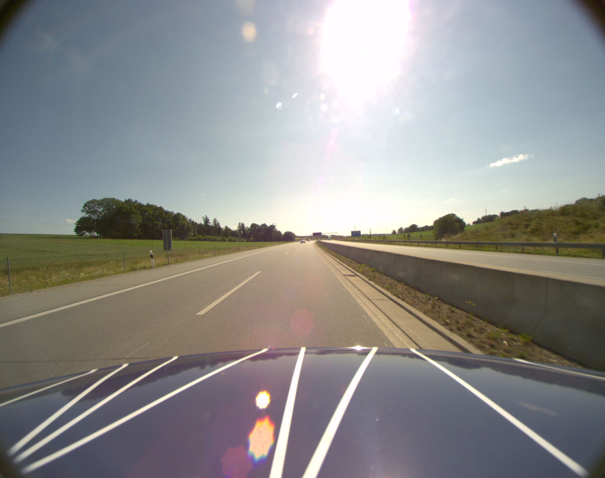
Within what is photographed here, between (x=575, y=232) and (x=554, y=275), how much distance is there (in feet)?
49.5

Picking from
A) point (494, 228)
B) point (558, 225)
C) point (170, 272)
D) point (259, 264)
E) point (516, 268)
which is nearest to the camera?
point (516, 268)

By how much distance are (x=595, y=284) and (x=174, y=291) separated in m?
12.7

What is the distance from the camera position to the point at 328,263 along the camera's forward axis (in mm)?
14088

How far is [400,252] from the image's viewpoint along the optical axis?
19.9 metres

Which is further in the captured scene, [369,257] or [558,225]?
[558,225]

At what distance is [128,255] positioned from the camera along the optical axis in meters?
34.6

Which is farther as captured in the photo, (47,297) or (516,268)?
(516,268)

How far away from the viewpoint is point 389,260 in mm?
7917

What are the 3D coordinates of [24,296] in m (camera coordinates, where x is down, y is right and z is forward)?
(1.88, -9.48, 7.22)

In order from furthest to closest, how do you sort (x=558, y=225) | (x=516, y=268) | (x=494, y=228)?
(x=494, y=228) > (x=558, y=225) > (x=516, y=268)

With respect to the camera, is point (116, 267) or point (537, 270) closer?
point (537, 270)

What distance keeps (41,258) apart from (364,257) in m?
39.5

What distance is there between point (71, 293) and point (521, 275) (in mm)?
15621

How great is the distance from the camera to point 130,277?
10539 mm

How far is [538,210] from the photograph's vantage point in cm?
2108

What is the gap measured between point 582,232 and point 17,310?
30.4 metres

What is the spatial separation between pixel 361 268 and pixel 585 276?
739 cm

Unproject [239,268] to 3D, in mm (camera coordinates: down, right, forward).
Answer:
(1603, -3835, 12615)

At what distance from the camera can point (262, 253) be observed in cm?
2455

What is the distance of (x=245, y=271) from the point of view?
1125cm

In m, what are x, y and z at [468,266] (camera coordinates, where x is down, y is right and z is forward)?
(1.16, 7.74, 10.00)

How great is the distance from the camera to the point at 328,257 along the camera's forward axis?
18392mm
